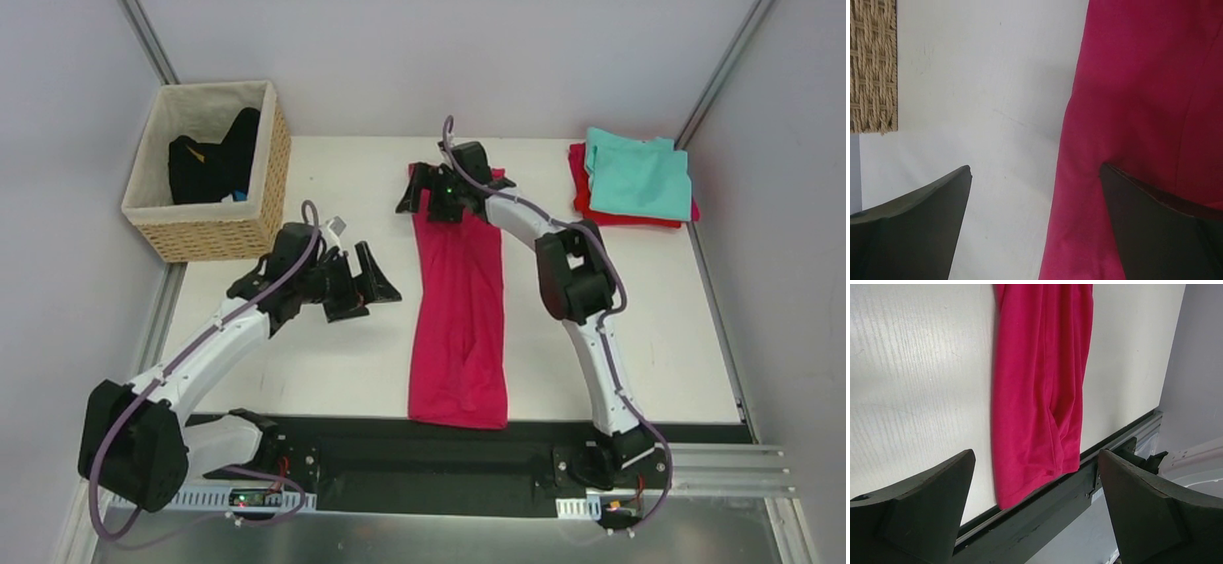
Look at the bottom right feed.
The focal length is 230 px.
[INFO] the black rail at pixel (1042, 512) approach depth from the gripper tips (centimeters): 6
